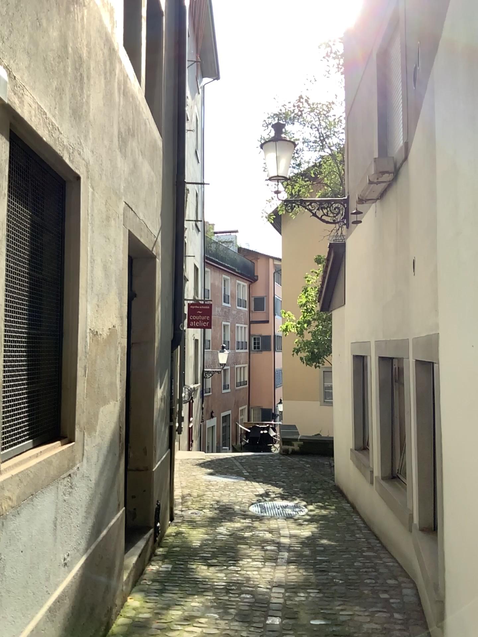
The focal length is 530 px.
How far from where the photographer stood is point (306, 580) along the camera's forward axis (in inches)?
155

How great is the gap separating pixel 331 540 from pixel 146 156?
3.77m

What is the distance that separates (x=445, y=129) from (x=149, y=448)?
352 cm

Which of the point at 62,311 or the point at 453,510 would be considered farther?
the point at 62,311

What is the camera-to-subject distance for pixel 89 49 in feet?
9.35

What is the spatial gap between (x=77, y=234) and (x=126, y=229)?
1139 mm

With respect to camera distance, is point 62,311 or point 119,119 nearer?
point 62,311

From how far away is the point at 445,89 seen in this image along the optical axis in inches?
89.2

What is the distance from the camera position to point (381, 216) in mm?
4957

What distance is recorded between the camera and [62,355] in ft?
8.31

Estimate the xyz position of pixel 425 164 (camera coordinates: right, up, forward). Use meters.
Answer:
(1.10, 0.91, 3.16)

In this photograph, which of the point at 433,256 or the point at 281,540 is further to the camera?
the point at 281,540

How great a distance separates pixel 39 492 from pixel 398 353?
292 cm

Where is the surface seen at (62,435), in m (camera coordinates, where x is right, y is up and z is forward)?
(-0.84, -0.56, 2.51)

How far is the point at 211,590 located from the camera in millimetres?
3744

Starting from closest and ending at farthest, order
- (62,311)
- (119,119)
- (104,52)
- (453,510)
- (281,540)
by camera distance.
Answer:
(453,510), (62,311), (104,52), (119,119), (281,540)

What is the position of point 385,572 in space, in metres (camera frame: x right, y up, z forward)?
(1.12, -1.97, 4.09)

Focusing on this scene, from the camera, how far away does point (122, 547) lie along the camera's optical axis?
3570mm

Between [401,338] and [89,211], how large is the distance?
250 cm

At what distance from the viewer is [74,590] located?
2.55 m

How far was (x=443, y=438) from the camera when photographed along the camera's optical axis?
228 cm

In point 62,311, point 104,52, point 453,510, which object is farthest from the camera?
point 104,52

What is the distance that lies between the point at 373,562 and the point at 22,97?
411 centimetres
